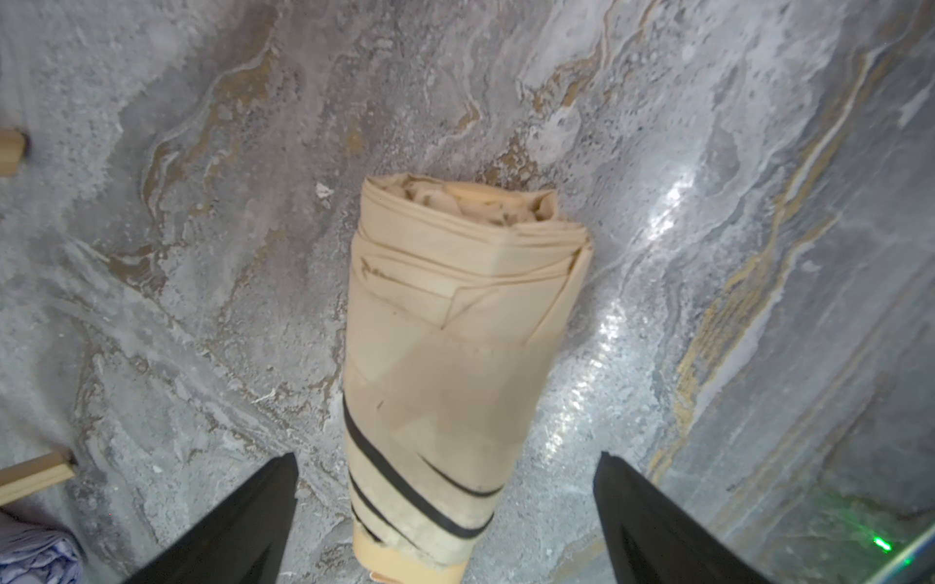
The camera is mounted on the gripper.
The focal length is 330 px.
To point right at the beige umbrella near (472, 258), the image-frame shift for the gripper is up.
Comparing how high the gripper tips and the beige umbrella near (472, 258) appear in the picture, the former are lower.
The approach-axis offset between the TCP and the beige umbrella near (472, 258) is 7 mm.
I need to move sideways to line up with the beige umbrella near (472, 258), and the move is 5 mm to the right.
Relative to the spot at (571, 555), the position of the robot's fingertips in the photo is higher.
